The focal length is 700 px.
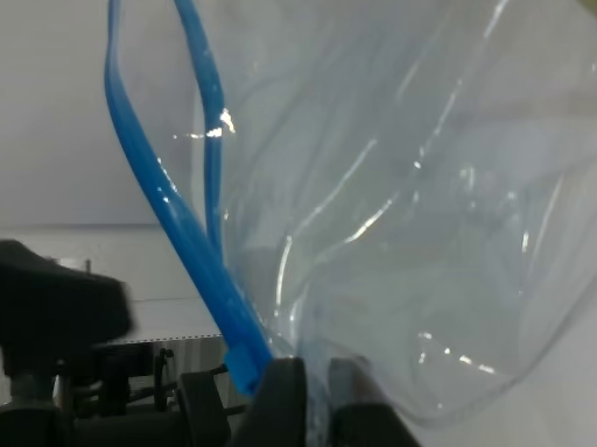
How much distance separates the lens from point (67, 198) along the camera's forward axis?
666 mm

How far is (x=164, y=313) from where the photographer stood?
794mm

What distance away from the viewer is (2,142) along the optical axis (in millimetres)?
622

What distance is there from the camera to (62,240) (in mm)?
710

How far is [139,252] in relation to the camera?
0.73 metres

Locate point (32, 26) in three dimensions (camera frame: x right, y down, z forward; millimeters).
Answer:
(-212, -157, 565)

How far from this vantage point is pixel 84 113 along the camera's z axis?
24.27 inches

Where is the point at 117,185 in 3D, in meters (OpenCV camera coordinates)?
(-0.172, -0.036, 0.665)

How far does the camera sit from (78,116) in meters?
0.62

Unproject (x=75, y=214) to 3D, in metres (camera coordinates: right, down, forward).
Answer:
(-0.215, -0.008, 0.677)

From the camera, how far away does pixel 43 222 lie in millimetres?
678

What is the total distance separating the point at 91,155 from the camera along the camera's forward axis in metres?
0.64
